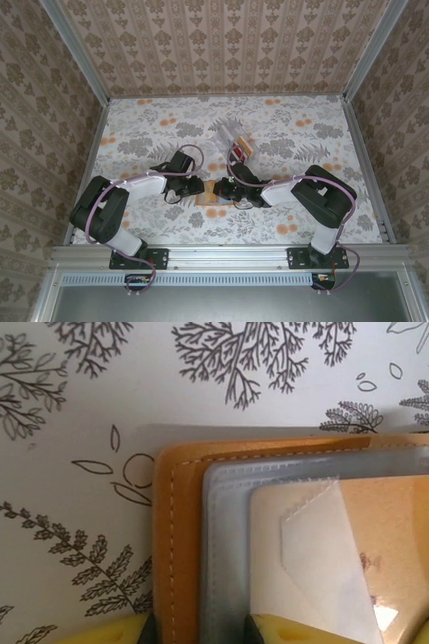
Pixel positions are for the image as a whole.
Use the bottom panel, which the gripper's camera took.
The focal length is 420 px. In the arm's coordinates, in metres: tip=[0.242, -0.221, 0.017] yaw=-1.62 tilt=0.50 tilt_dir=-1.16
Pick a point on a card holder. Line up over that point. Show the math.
Card holder: at (175, 544)
Spot straight below the gripper: (202, 632)
Error right in the picture ≈ -0.006 m
Error up in the picture ≈ 0.023 m
Picture right, in the arm's axes = (cos(yaw), sin(yaw)) = (cos(-1.62), sin(-1.62)) = (-0.049, -0.999)
Picture up, in the arm's axes = (-sin(yaw), cos(yaw)) = (0.999, -0.049)
Move = error right × picture right + error up × picture up = -0.006 × (-0.049, -0.999) + 0.023 × (0.999, -0.049) = (0.023, 0.005) m
Goal = tip + move = (0.242, -0.221) + (0.023, 0.005) = (0.265, -0.216) m
Length of the move = √(0.023² + 0.005²) = 0.024 m
Lined up before the move (within 0.02 m)? 0.024 ≥ 0.02, so no
